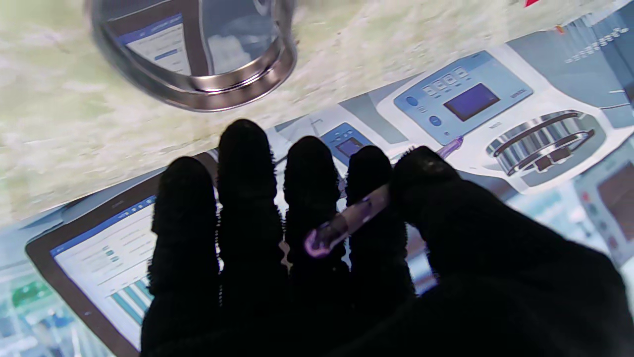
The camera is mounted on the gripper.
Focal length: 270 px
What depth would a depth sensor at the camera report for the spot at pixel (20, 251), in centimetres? 47.8 cm
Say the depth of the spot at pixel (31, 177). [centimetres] 29.6 cm
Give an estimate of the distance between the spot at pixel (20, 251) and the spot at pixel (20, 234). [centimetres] 2.9 cm
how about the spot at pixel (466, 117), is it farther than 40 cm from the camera yes
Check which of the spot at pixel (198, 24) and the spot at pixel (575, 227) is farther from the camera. the spot at pixel (575, 227)
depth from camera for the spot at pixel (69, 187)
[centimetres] 36.5 cm
